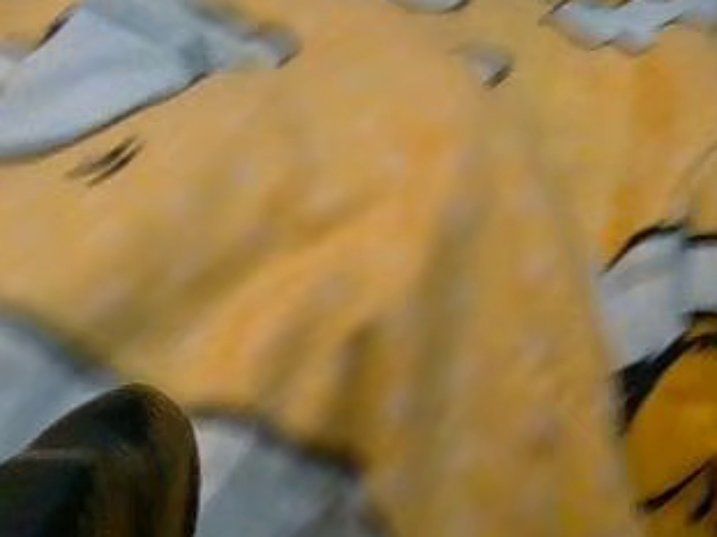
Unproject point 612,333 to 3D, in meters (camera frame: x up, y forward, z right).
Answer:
(-0.023, 0.330, 0.091)

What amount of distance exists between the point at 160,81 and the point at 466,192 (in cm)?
15.2

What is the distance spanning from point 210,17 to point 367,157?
15.2 centimetres

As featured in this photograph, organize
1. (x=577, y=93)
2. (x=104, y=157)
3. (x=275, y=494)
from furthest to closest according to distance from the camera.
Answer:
(x=577, y=93)
(x=104, y=157)
(x=275, y=494)

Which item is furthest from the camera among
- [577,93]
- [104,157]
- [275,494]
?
[577,93]

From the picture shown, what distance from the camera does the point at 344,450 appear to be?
298mm

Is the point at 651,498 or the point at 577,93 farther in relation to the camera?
the point at 577,93

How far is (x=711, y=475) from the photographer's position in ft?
1.089

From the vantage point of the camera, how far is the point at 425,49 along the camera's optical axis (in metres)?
0.390

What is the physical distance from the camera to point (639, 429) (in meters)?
0.315

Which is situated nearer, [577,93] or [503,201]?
[503,201]

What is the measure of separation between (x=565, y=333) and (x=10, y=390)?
178mm

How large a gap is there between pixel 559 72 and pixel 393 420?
0.279 metres

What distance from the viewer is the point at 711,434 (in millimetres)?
335

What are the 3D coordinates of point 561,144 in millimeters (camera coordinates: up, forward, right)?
(58, 443, 96)

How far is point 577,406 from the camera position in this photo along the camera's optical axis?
0.301m

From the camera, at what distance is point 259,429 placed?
29.3 centimetres

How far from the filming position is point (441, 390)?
0.300m

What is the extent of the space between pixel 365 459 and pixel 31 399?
10.6cm

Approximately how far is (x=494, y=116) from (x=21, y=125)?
0.603 feet

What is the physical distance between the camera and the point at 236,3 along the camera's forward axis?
46.5 centimetres

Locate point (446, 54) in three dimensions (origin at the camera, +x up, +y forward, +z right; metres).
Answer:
(0.086, 0.385, 0.036)

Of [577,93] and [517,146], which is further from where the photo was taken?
[577,93]
